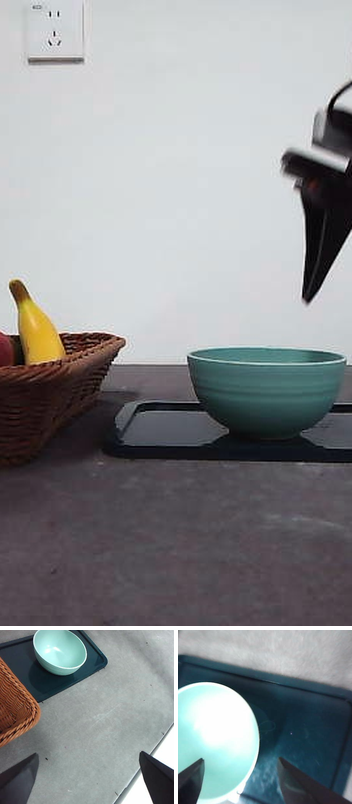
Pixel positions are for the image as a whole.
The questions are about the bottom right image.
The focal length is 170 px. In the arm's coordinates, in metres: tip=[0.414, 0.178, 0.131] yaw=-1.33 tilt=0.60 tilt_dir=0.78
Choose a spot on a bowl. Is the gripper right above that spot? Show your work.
Bowl: pixel (204, 741)
Spot straight below the gripper: (255, 759)
Offset right in the picture ≈ -0.081 m
Offset up in the picture ≈ 0.016 m
Picture right, in the arm's axes = (cos(yaw), sin(yaw)) = (cos(-1.33), sin(-1.33)) = (0.238, -0.971)
Picture up, in the arm's axes = (-sin(yaw), cos(yaw)) = (0.971, 0.238)
Move = offset right * picture right + offset up * picture up = -0.081 * (0.238, -0.971) + 0.016 * (0.971, 0.238) = (-0.004, 0.082) m
New position = tip + move = (0.414, 0.178) + (-0.004, 0.082) = (0.410, 0.260) m
Length of the move = sqrt((-0.004)^2 + 0.082^2) = 0.082 m
Lined up (within 0.02 m)? 0.082 >= 0.02, so no
